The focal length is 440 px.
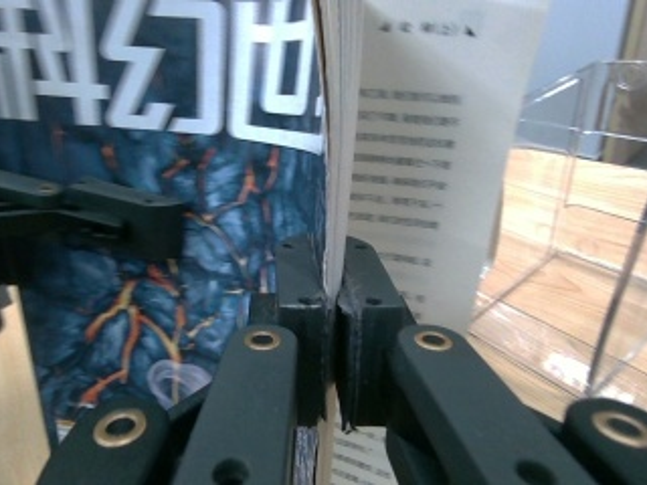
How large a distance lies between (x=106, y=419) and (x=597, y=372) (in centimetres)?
24.4

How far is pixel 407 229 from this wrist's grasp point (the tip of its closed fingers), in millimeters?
55

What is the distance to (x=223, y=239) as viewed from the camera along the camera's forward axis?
0.515ft

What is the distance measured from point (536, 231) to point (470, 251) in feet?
0.652

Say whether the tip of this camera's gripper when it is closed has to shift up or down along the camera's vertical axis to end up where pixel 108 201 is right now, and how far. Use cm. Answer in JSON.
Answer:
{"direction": "up", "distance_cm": 2.0}

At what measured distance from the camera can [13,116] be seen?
15.2 cm

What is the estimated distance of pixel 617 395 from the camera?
0.828 feet

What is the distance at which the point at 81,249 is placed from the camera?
159 mm

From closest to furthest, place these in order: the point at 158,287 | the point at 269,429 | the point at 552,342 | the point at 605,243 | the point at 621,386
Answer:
the point at 269,429 → the point at 158,287 → the point at 621,386 → the point at 552,342 → the point at 605,243

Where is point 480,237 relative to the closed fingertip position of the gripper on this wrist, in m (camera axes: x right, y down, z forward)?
(0.055, -0.008, 0.043)

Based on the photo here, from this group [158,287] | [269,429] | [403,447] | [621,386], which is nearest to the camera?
[269,429]

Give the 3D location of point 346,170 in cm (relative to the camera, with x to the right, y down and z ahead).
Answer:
(0.4, -1.4, 8.7)

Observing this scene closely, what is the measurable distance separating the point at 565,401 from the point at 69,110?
28.1 cm

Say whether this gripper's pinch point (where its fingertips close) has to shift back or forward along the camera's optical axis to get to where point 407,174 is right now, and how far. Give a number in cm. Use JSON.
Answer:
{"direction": "forward", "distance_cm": 3.8}

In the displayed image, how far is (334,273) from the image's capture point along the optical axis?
0.300 feet

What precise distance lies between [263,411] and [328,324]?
0.101 feet

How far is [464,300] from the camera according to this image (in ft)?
0.538

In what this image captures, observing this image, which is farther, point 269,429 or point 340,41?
point 340,41

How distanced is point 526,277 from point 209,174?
26.9cm

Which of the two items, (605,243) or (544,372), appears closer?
(544,372)

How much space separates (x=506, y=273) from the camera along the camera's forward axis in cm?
34.3

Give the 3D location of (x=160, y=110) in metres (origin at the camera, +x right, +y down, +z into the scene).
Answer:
(-0.056, -0.046, 0.147)

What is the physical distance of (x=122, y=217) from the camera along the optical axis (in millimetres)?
144

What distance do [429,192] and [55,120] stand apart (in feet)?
0.445

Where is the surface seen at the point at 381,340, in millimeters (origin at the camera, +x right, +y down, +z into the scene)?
(11, 18, 84)

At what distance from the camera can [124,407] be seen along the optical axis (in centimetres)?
6.1

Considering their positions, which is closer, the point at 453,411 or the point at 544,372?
the point at 453,411
